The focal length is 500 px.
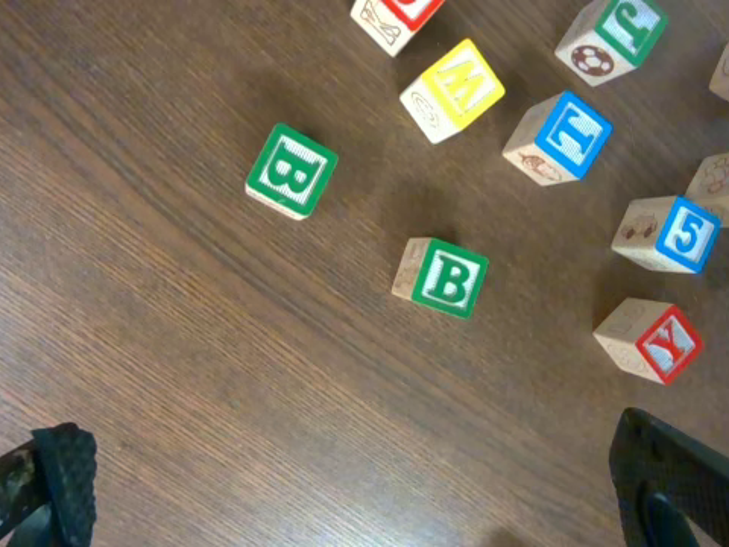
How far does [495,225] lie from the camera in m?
0.259

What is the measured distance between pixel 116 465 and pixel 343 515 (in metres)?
0.114

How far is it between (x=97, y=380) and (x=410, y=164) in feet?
0.590

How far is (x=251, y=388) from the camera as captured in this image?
235 millimetres

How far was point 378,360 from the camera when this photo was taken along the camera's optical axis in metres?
0.249

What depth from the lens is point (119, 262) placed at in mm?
218

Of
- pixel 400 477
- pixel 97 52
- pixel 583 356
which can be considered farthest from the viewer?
pixel 583 356

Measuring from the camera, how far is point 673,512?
0.078 m

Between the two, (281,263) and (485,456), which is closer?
(281,263)

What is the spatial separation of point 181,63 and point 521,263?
19.4 cm

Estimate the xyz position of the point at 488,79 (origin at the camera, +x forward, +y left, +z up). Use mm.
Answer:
(221, -54, 86)

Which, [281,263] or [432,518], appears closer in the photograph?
[281,263]

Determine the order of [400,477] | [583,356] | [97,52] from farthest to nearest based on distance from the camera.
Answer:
[583,356] > [400,477] > [97,52]

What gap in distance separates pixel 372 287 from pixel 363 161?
62mm

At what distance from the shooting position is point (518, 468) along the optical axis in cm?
27.0

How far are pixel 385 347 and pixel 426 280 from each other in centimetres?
4.8

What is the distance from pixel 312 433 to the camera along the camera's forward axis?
0.243 meters

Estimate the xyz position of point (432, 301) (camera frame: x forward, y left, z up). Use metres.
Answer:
(0.222, -0.030, -0.013)

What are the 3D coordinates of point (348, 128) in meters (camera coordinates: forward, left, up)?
(0.239, 0.008, 0.070)

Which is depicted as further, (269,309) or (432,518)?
(432,518)

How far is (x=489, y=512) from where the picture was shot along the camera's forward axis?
26.8cm

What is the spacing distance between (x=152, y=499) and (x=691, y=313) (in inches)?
12.03

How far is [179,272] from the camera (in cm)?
22.4
